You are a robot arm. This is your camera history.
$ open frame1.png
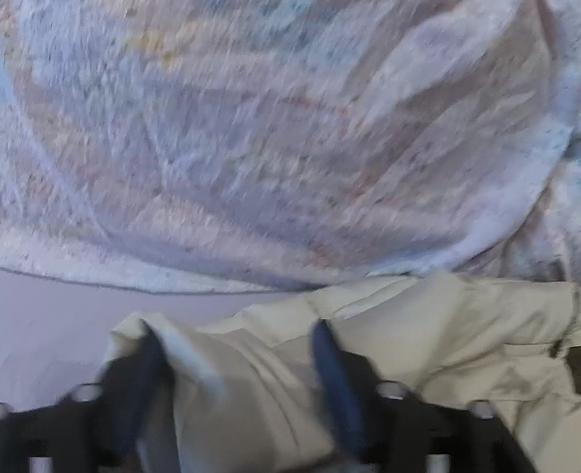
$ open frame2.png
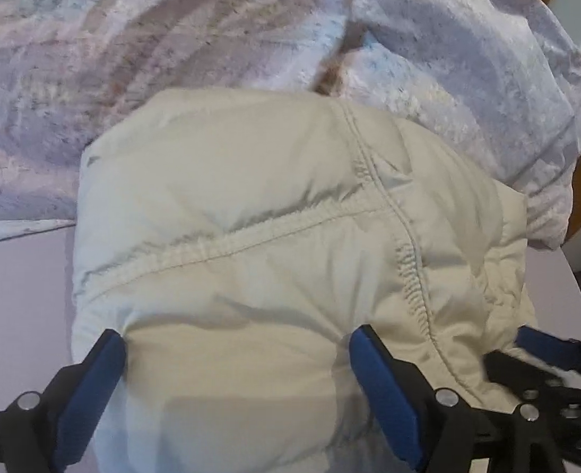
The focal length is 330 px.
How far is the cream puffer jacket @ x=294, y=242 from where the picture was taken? Maybe 5.0 inches.
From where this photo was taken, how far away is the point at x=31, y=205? 7.8 inches or so.
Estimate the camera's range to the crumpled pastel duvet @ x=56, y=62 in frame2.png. Close to 5.9 inches.
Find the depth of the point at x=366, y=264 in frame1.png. About 9.1 inches from the camera.
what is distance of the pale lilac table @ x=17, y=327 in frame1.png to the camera 7.6 inches, roughly.
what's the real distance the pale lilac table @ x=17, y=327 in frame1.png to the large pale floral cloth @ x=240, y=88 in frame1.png Roughly 10.0 inches.
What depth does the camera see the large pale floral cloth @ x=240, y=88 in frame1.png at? 5.8 inches.
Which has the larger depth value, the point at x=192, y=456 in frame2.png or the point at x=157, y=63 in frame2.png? The point at x=157, y=63 in frame2.png is farther.
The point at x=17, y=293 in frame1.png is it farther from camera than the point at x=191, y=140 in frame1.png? yes
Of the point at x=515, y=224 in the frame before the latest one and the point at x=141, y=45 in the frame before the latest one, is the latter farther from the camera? no
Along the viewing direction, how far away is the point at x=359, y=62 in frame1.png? Estimated at 5.8 inches.
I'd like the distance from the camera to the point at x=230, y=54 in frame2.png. That's 8.4 inches.
